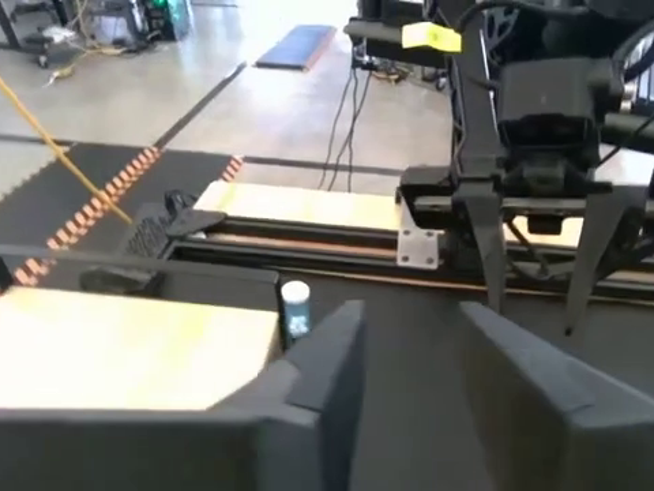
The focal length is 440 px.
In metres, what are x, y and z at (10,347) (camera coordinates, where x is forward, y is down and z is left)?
(0.293, 0.064, 0.197)

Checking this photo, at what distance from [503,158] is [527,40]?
11.0 cm

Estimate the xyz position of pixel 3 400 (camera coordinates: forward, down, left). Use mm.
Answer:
(265, 87, 181)

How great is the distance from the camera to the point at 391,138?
2.721 meters

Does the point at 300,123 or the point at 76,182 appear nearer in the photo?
the point at 76,182

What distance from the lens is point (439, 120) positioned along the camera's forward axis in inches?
114.42

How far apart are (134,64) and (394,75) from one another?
210.7cm

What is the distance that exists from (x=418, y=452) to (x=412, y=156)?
91.31 inches

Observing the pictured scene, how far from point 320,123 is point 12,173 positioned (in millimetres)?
1695

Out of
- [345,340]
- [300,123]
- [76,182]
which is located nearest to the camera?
[345,340]

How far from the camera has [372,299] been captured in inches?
20.27

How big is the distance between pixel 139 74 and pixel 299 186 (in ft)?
6.804

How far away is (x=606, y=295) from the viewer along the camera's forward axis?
1.638ft

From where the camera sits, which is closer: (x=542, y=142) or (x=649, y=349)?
(x=542, y=142)

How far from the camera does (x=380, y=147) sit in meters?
2.629

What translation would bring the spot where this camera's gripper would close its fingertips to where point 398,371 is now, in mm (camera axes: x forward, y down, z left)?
(330, 107, -52)

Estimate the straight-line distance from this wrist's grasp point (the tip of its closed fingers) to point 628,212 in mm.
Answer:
188

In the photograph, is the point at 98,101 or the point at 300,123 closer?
the point at 300,123

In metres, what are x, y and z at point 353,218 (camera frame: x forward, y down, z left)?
(0.635, -0.038, -0.040)

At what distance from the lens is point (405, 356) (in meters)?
0.451

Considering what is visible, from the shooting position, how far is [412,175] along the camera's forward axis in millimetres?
294

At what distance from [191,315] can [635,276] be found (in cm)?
52.2

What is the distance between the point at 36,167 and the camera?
2.480 meters

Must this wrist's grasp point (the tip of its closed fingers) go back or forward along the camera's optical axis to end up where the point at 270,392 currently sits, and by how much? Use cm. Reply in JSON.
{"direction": "back", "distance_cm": 4.3}

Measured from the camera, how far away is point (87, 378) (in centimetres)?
27.4

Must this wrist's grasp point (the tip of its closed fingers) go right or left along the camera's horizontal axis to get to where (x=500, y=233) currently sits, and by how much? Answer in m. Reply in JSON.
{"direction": "right", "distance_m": 0.084}

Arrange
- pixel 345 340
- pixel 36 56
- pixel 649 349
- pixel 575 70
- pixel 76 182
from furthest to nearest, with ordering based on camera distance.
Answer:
pixel 36 56 → pixel 76 182 → pixel 649 349 → pixel 575 70 → pixel 345 340
